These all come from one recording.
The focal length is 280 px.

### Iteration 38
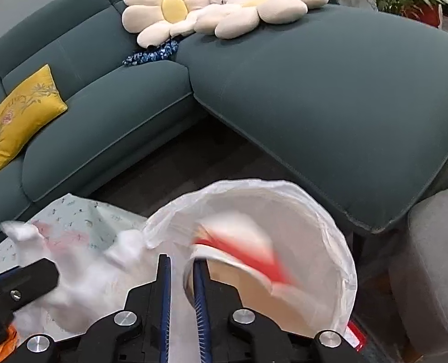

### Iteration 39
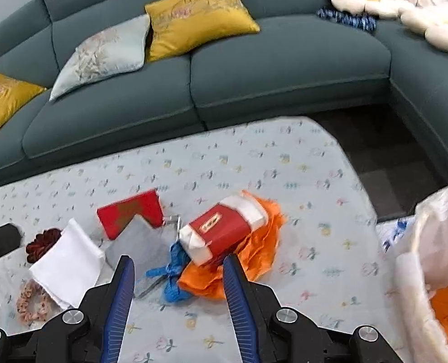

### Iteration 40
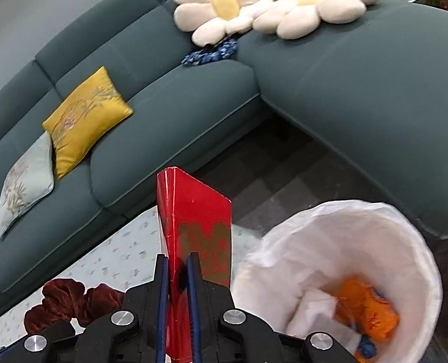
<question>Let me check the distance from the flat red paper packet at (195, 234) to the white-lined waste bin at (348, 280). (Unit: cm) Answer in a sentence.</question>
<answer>They're about 39.6 centimetres apart.</answer>
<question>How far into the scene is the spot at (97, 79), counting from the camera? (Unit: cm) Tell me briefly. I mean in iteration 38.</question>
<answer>112.3 centimetres or so.</answer>
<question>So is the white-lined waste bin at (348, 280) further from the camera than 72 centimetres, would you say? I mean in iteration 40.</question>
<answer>No</answer>
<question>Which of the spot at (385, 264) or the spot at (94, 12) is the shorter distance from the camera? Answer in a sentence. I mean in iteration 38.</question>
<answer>The spot at (385, 264) is the nearer one.</answer>
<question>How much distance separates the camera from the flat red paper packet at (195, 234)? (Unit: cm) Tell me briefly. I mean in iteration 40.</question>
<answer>13.1 centimetres.</answer>
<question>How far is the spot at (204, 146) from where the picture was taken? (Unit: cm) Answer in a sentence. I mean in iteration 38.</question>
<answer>I'd say 119.9 centimetres.</answer>
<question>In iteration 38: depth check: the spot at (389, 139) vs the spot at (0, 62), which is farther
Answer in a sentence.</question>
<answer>The spot at (0, 62), it's more distant.</answer>
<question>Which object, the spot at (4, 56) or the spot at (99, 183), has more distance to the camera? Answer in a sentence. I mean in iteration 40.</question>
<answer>The spot at (4, 56) is the more distant one.</answer>
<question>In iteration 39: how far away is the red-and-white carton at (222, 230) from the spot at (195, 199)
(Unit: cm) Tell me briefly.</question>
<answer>Roughly 12.7 centimetres.</answer>
